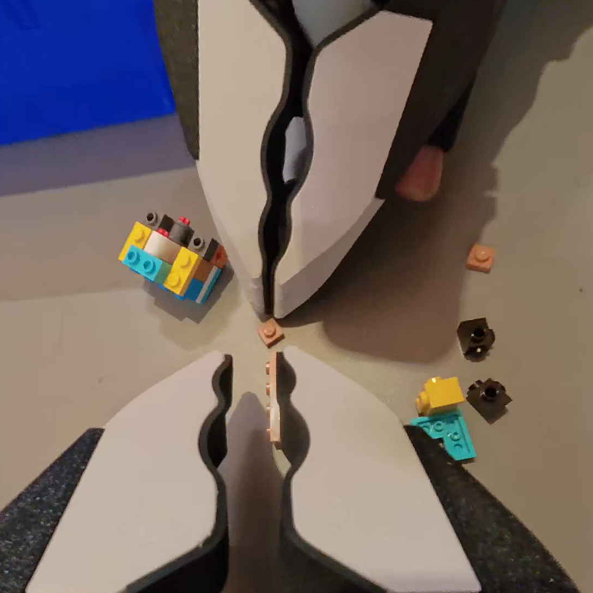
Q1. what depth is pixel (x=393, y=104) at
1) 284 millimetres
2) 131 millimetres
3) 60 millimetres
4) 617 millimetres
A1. 2) 131 millimetres

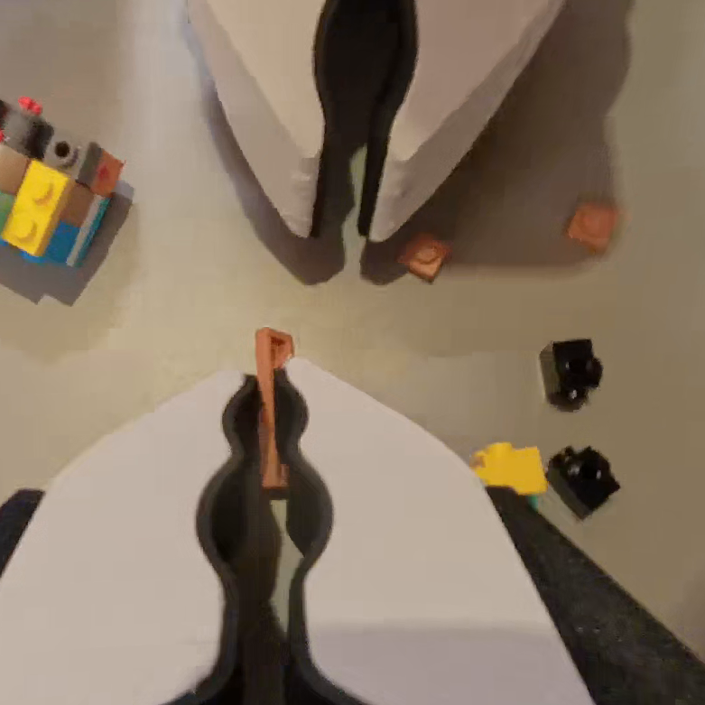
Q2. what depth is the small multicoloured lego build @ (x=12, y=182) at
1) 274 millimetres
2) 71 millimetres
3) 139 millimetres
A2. 3) 139 millimetres

